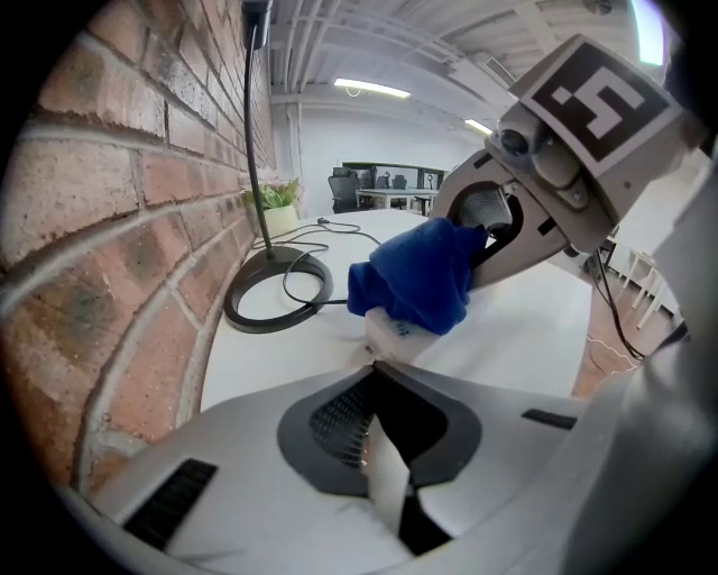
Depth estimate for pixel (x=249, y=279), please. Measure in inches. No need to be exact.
Approximately 8 in.
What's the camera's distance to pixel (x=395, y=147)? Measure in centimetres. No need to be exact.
Approximately 326 cm.
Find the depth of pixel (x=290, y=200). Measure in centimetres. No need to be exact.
Approximately 45 cm.
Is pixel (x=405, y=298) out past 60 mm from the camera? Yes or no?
Yes.
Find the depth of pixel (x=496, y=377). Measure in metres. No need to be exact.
Approximately 0.11 m.
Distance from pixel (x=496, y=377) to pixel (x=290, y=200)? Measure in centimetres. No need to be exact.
Approximately 58 cm.
